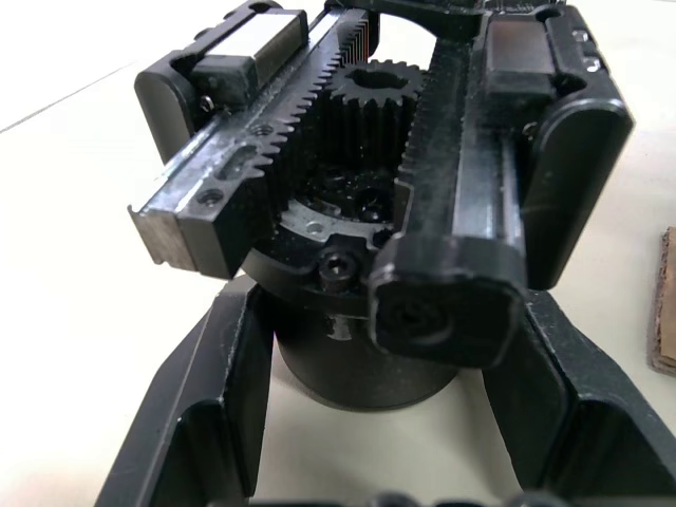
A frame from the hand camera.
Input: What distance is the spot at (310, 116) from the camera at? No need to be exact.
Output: approx. 63 mm
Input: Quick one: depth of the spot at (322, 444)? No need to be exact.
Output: approx. 87 mm
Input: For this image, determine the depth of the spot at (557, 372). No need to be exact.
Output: approx. 61 mm
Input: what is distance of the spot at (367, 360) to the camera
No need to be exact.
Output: approx. 76 mm
